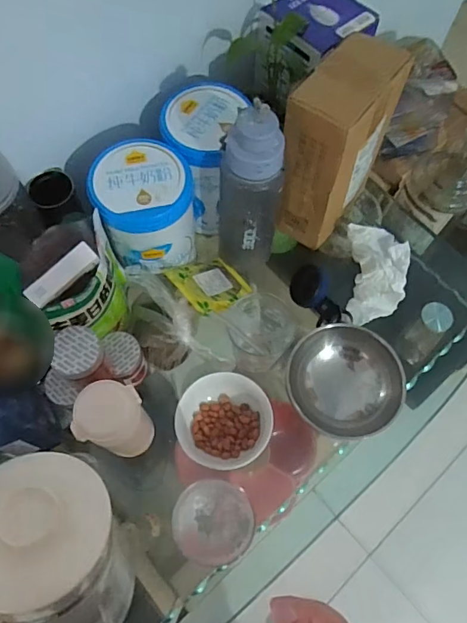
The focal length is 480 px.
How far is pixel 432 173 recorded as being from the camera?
894mm

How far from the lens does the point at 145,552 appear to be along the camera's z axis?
89.7cm

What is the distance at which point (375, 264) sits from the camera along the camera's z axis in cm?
73.5

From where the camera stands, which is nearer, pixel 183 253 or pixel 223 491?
pixel 223 491

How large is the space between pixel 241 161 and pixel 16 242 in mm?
301

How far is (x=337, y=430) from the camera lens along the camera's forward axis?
2.007ft

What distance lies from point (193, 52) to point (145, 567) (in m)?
0.883

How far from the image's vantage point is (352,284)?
74.9 centimetres

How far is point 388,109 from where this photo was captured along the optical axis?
2.026 feet

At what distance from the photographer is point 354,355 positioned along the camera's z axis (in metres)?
0.644

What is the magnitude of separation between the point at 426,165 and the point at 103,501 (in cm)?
81.8

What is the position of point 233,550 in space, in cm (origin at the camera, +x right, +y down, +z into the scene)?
(0.0, 25.2, 50.0)

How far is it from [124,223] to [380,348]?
37.1cm

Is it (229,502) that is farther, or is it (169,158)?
(169,158)

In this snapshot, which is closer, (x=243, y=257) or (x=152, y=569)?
(x=243, y=257)

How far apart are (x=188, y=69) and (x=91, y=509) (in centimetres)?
59.9

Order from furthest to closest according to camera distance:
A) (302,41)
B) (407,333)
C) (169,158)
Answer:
(407,333) → (302,41) → (169,158)

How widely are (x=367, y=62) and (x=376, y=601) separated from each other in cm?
108.8

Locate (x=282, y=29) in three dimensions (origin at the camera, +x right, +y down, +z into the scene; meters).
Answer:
(0.064, -0.374, 0.629)

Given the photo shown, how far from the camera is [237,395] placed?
659mm

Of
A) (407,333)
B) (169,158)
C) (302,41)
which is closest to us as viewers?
(169,158)

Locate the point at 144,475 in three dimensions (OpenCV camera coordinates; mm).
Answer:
(-179, 330, 956)

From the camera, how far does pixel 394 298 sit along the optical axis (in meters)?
0.727
